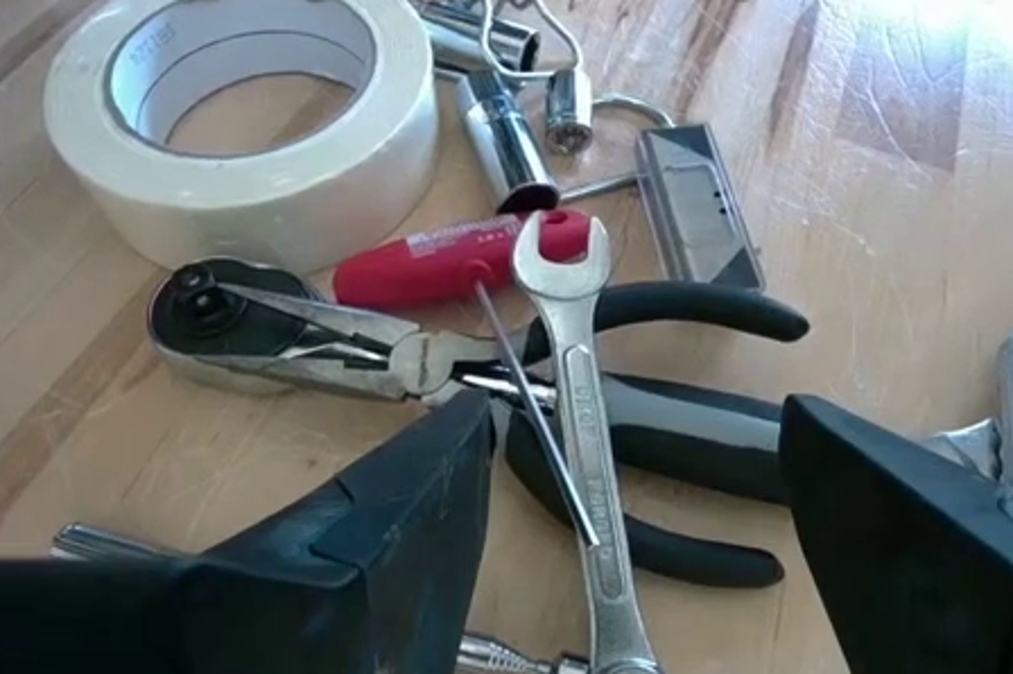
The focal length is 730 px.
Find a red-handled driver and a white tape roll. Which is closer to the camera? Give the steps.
Red-handled driver: at (421, 270), depth ~ 21.9 cm
White tape roll: at (240, 16), depth ~ 25.8 cm
Comparison: 21.9 < 25.8
Closer: red-handled driver
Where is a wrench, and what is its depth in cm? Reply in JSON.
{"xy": [561, 286], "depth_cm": 19.4}
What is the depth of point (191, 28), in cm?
25.2
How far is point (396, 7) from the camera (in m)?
0.248
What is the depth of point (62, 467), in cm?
20.3
